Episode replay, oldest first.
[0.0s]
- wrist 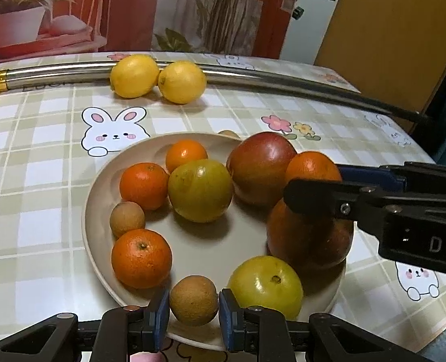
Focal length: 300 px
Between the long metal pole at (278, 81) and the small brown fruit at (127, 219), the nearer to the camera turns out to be the small brown fruit.
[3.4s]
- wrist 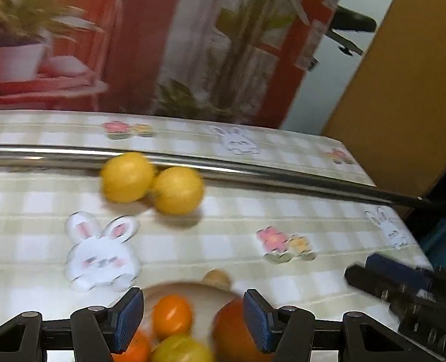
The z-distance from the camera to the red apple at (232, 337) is 20.7 centimeters.
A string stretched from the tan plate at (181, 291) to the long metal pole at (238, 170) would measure 20.4 centimeters.
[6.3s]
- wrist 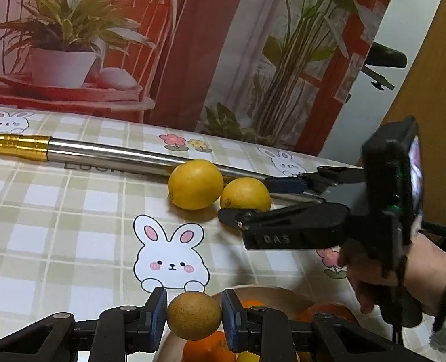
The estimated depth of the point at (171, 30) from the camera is 56.0 centimeters.
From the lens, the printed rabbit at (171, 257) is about 27.5 centimeters away.
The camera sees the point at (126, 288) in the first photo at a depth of 17.0 centimeters.
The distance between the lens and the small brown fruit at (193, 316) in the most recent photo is 13.1 centimeters.
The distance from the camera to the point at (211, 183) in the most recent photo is 32.1 centimeters.
